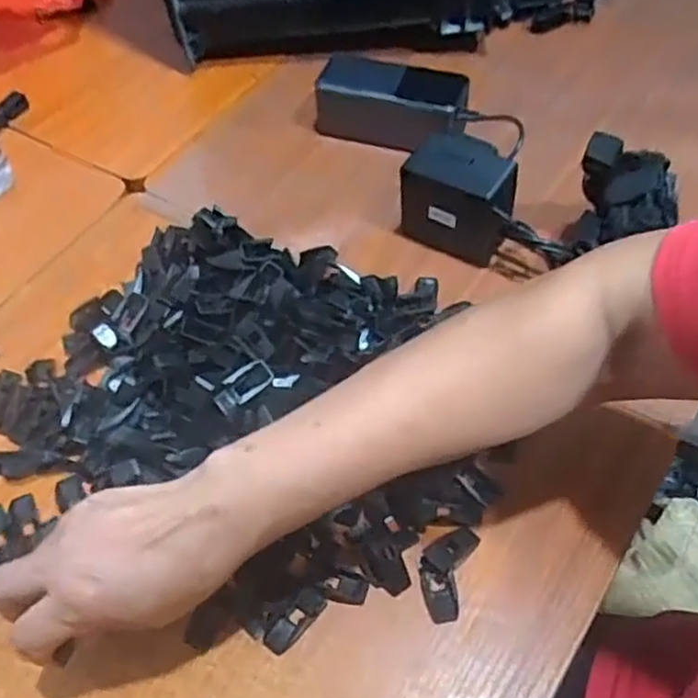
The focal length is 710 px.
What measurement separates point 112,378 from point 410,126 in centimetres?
34.7

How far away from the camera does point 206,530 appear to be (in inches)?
13.61

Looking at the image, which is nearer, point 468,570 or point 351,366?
point 468,570

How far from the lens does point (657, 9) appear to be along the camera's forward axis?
83.7 centimetres

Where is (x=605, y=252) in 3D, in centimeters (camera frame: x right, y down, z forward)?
(12.5, -4.4, 35.9)

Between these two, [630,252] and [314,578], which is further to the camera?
[314,578]

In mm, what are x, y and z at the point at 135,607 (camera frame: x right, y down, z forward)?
(-104, 128, 332)

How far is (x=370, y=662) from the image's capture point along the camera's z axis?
0.393m

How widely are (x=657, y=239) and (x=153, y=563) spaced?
0.289m

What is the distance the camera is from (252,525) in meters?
0.349

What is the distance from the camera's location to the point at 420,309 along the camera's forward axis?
0.534 meters

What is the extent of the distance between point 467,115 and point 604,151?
5.87 inches

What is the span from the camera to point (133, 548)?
0.338 m

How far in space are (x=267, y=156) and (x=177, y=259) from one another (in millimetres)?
171

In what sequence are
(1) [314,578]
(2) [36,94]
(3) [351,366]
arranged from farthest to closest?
(2) [36,94] → (3) [351,366] → (1) [314,578]

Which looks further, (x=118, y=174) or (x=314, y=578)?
(x=118, y=174)

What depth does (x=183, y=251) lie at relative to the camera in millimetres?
582

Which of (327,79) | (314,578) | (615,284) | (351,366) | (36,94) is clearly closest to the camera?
(615,284)

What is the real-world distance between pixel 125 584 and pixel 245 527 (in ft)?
0.208

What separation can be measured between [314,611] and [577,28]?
67.3 centimetres

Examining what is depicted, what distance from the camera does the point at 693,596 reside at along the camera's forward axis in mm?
640

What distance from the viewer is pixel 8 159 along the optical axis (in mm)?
698

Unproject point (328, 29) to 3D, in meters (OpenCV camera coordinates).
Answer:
(-0.021, -0.309, 0.758)
